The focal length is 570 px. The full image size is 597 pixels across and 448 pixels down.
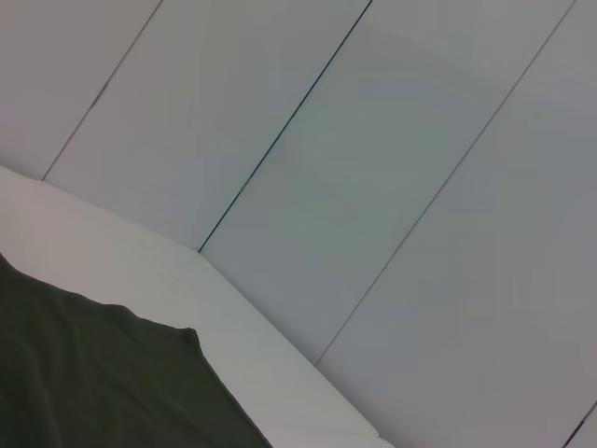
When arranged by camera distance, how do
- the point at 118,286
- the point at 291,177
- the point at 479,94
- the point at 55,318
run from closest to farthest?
the point at 55,318, the point at 118,286, the point at 479,94, the point at 291,177

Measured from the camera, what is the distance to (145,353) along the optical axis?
0.61 meters

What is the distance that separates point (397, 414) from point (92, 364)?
591 millimetres

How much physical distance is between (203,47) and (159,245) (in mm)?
386

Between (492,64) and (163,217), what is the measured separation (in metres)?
0.71

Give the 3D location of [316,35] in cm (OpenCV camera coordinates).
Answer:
(5.2, -41.5, 122.5)

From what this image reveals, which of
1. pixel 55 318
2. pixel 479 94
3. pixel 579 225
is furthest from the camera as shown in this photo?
pixel 479 94

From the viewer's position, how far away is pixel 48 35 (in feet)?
2.90

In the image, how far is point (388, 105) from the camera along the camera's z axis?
115.5 cm

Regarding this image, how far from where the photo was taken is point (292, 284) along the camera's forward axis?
45.09 inches

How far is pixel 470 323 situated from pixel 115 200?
0.68m

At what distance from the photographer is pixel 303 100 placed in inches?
50.15

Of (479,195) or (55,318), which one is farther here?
(479,195)

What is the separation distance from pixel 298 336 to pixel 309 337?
2.3 centimetres

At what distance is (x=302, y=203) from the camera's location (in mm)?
1193

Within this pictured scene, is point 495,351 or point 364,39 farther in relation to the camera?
point 364,39

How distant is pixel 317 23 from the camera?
1214 mm

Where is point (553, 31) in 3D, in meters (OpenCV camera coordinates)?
(0.464, -0.350, 1.020)

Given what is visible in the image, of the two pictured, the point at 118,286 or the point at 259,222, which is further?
the point at 259,222

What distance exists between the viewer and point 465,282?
0.96 meters

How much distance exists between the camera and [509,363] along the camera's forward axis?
2.900ft

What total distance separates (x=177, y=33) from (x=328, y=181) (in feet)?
1.33

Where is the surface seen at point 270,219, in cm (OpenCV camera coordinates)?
(-4.8, -1.8, 122.3)
